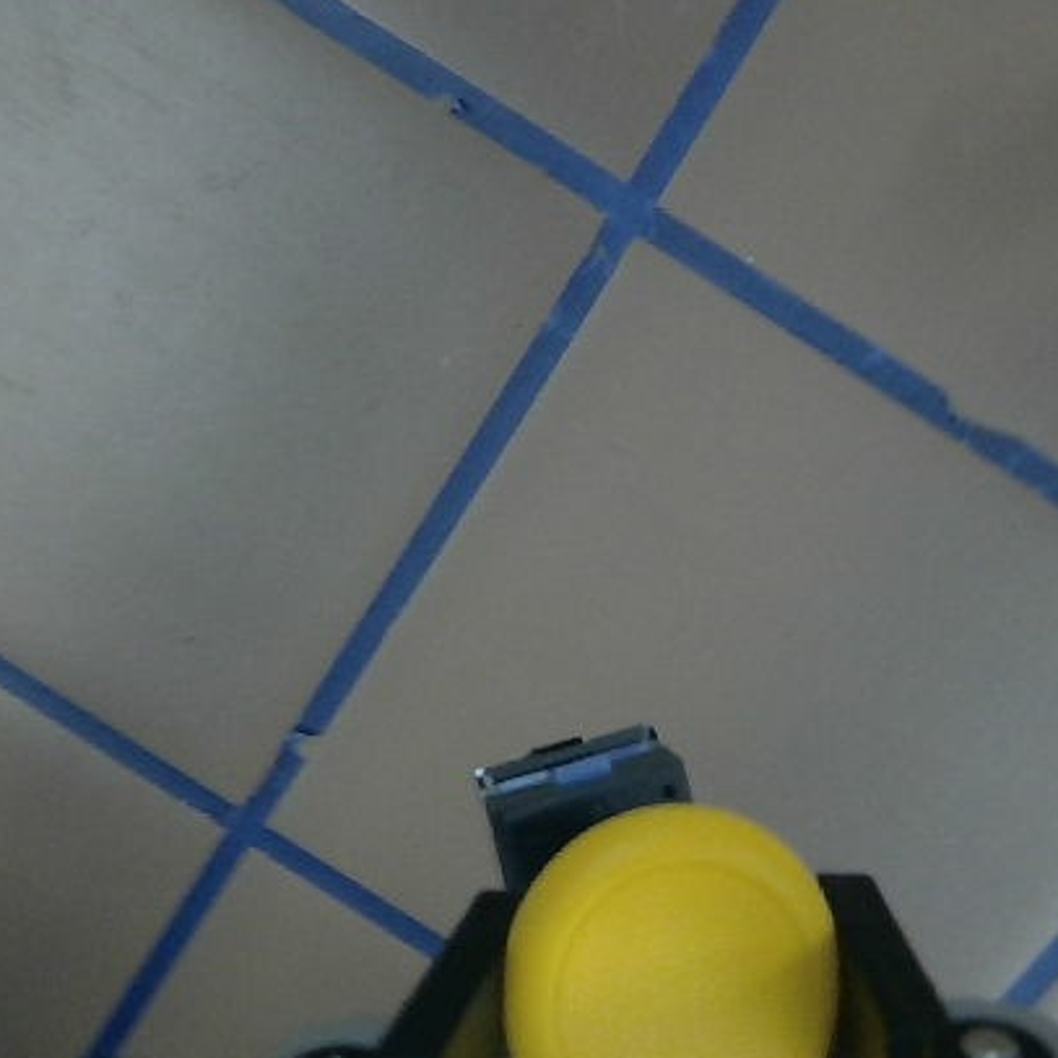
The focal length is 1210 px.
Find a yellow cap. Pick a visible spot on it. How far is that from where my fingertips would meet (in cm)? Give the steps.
Where the fingertips would meet: pixel (663, 950), depth ≈ 16.0 cm
Yellow cap: pixel (669, 955), depth ≈ 13.8 cm
Ahead = object depth - fingertip depth = 13.8 - 16.0 = -2.2 cm
Right of the fingertips ≈ -0.1 cm
Down from the fingertips ≈ -0.7 cm
Total distance = √(ahead² + right² + down²) = √((-2.2)² + (-0.1)² + (-0.7)²) = 2.3 cm
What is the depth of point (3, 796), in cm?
42.3
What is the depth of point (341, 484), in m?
0.377
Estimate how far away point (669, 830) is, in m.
0.143
